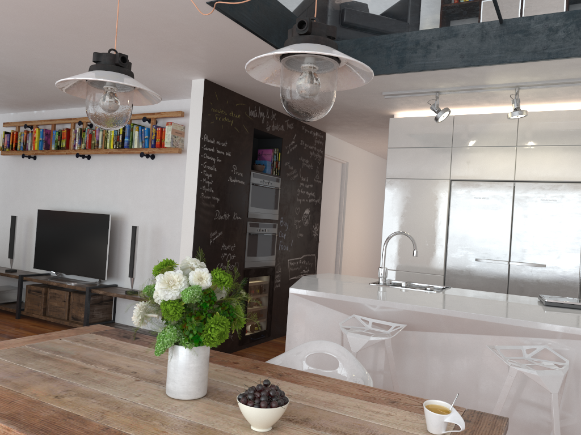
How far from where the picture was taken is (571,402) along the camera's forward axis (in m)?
2.59

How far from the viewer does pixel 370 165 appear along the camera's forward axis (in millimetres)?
7989

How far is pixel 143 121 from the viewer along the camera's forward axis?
17.1 ft

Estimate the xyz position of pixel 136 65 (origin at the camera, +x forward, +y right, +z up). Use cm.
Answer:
(411, -126, 124)

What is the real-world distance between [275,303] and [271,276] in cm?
35

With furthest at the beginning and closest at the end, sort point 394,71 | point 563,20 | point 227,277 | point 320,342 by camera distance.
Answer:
1. point 394,71
2. point 563,20
3. point 320,342
4. point 227,277

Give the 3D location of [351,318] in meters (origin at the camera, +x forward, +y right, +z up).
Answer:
(3.11, 0.38, -0.62)

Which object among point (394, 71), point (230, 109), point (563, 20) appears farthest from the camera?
point (230, 109)

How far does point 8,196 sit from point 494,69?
5987 millimetres

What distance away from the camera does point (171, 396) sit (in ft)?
5.14

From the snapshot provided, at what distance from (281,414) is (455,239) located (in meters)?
3.75

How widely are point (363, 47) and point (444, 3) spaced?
0.81 metres

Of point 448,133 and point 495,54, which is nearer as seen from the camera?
point 495,54

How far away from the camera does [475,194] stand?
467 cm

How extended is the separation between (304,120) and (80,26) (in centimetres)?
254

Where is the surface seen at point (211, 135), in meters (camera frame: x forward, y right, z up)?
(4.47, -0.70, 0.73)

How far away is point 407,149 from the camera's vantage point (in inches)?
197

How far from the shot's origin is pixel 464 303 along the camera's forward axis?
10.1 feet

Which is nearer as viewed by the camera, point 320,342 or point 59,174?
point 320,342

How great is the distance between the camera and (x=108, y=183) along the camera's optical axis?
5.66 meters

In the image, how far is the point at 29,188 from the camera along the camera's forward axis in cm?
635

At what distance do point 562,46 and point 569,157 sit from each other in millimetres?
1342

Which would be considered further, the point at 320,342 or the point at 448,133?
the point at 448,133
